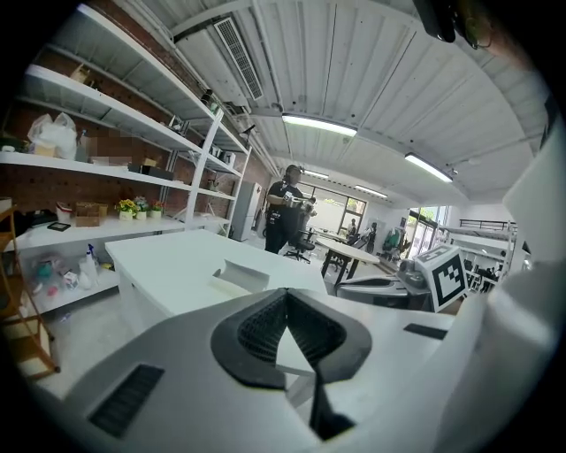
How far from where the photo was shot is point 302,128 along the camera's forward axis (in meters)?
2.51

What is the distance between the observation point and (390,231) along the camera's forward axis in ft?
15.51

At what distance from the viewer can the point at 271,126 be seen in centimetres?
269.6

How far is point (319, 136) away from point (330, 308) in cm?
331.7

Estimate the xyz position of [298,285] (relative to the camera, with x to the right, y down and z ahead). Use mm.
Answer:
(55, 243, 501)

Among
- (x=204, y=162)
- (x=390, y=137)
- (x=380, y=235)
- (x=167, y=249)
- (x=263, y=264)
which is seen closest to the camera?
(x=167, y=249)

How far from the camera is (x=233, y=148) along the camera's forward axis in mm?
2027

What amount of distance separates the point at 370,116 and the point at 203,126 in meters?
2.48

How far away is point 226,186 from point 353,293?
3.24 m

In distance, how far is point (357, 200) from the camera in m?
4.84

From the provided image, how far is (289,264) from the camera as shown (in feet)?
2.26

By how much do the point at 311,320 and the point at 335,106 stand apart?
263.9cm

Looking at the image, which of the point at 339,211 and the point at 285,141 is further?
the point at 339,211

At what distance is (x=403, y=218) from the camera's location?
15.033ft

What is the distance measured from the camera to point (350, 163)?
10.807 ft

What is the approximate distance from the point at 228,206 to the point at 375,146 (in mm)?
3610

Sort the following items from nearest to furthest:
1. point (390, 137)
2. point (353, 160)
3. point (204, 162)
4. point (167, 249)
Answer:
point (167, 249) < point (204, 162) < point (390, 137) < point (353, 160)

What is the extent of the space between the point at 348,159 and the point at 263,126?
2304mm

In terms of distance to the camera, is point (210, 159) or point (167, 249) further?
point (210, 159)

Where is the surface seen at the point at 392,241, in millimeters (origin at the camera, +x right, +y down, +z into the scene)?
(4487, 743, 4668)

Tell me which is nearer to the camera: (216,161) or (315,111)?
(216,161)

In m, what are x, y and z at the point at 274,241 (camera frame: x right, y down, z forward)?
(-0.131, 0.234, 1.742)

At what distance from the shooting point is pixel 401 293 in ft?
0.44
